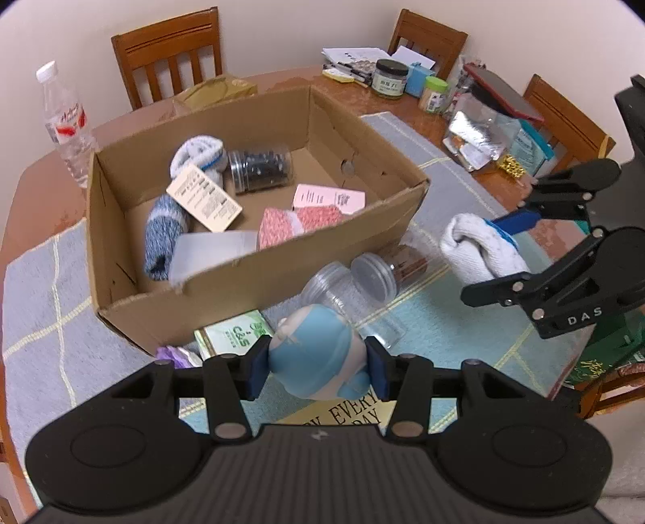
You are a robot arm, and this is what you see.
From the viewpoint of this photo, point (x=411, y=408) is 69 millimeters away.
Point (x=237, y=80) sits 431 millimeters from the camera.
Point (x=297, y=208) is at a depth of 323 millimeters.
In the depth comparison of point (x=141, y=268) and point (x=336, y=86), the closer one is point (x=141, y=268).
In camera coordinates, point (x=161, y=350) has a depth of 220 millimeters.
